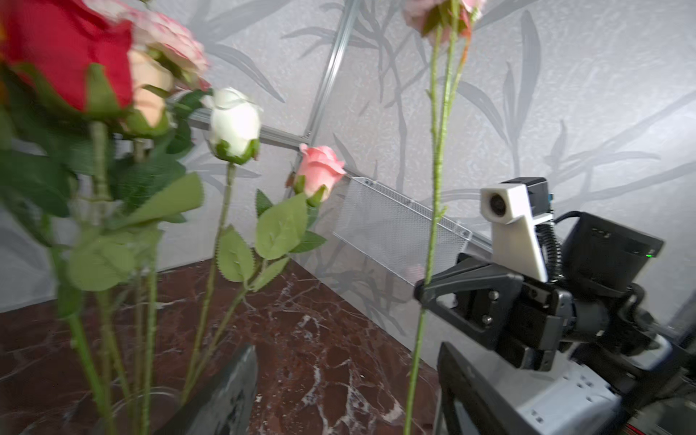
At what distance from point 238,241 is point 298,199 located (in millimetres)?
66

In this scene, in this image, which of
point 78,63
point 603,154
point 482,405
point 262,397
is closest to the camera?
point 482,405

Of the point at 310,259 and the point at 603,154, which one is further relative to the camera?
the point at 310,259

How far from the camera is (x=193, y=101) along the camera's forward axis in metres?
0.219

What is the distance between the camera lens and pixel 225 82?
0.581 metres

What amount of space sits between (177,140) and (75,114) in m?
0.065

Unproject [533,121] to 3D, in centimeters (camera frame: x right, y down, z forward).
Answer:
(45.8, -21.8, 59.8)

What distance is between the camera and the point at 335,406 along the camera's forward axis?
496 mm

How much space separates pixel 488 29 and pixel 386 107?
0.998ft

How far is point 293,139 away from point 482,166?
56.7 centimetres

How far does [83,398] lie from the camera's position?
0.358 m

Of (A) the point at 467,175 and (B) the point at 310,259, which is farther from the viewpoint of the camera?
(B) the point at 310,259

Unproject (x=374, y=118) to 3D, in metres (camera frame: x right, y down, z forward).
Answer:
(0.088, -0.294, 0.784)

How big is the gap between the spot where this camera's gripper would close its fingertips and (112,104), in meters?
0.183

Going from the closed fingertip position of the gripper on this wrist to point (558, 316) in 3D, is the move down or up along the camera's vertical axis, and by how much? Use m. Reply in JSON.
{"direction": "down", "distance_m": 0.022}

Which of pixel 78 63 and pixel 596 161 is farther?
pixel 596 161

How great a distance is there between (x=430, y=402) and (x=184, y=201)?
2.269 feet

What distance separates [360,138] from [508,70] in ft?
1.393

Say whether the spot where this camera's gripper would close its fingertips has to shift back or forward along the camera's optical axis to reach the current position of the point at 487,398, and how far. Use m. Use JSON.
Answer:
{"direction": "back", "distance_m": 0.029}

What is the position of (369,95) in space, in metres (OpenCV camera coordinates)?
(0.073, -0.363, 0.786)

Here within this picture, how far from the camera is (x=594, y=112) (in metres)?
0.546

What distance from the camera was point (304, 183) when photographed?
247 millimetres

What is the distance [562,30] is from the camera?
558 millimetres

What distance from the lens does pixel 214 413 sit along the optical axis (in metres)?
0.066

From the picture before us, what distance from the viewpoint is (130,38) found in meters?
0.151

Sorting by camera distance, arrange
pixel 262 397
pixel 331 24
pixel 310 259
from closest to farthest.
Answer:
pixel 262 397, pixel 331 24, pixel 310 259

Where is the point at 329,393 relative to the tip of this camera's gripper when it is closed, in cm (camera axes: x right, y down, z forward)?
(-3.5, 29.7, 41.9)
